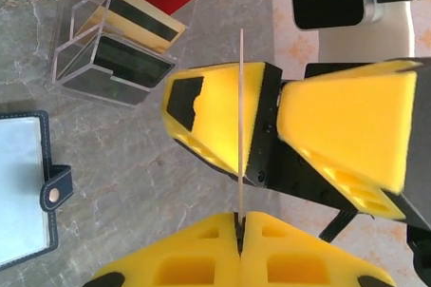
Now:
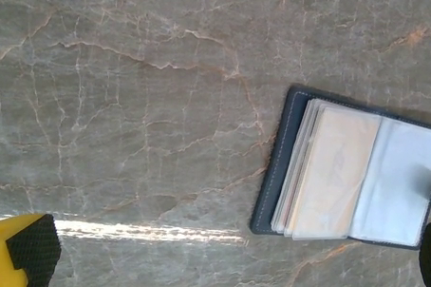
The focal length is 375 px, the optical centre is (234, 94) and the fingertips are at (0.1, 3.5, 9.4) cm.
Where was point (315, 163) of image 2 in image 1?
out of view
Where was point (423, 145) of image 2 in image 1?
[10, 139]
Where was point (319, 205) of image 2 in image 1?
out of view
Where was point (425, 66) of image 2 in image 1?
out of view
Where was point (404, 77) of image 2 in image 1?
out of view
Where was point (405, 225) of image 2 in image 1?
[26, 232]
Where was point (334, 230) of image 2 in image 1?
out of view
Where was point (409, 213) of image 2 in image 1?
[24, 217]
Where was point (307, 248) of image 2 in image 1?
out of view
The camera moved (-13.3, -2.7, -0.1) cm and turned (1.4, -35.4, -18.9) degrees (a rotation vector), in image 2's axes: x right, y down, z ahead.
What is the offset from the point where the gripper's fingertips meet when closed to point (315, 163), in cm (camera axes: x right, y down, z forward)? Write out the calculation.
Same point in image 1: out of view, so can't triangulate
Estimated depth ~ 25.4 cm
Right of the camera = (x - centre x) * depth / focal length = (315 - 234) * 25.4 / 375 = 5.5 cm
Down from the camera = (y - centre y) * depth / focal length = (163 - 94) * 25.4 / 375 = 4.7 cm
From the fingertips = (right, down, depth) - fingertips = (5.5, 4.7, 25.4) - (0.1, 3.5, 9.4) = (5.4, 1.2, 16.0) cm
Is that point where the fingertips would close? no
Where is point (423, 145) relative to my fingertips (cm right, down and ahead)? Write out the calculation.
Same point in image 1: (10, 139)
Lens distortion: small
Without the rotation = (10, 139) rotated by (-1.4, 35.4, 18.9) degrees = (257, 112)
Disparity in x = 257 - 423 = -166 px
Pixels from centre = 257 - 234 = 23 px
Depth = (focal length * move right - pixels from centre * move ahead) / disparity = (375 * (-13.3) - 23 * (-0.1)) / (-166) = (-4987.5 - (-2.3)) / (-166) = -4985.2 / (-166) = 30.0 cm
Right of the camera ~ 15.2 cm
Down from the camera ~ 4.2 cm
From the fingertips = (right, down, depth) - fingertips = (15.2, 4.2, 30.0) - (0.1, 3.5, 9.4) = (15.1, 0.7, 20.6) cm
Is that point where the fingertips would close? no
